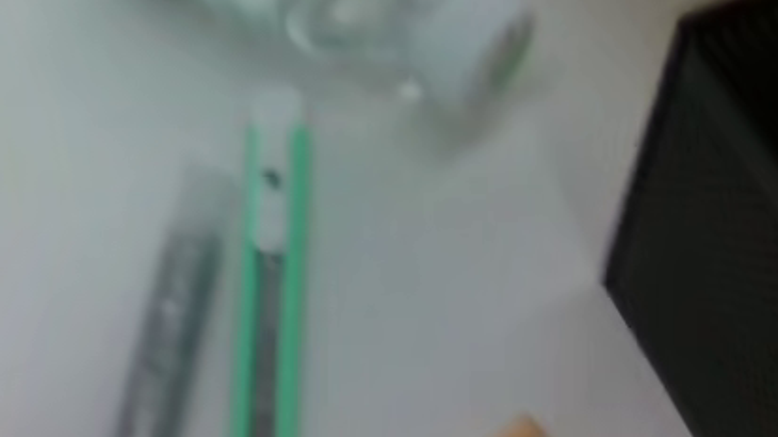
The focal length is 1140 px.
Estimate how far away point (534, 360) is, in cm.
26.8
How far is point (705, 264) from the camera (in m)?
0.21
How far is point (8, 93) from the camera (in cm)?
32.8
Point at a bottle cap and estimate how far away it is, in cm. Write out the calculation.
Location: (471, 38)
Edges: (433, 5), (507, 80)
Apparent size = sqrt((507 - 433)^2 + (80 - 5)^2) = 105 px
True size ≈ 2.7 cm
Distance from the camera = focal length * true size / apparent size = 1140 * 2.7 / 105 = 29.3 cm
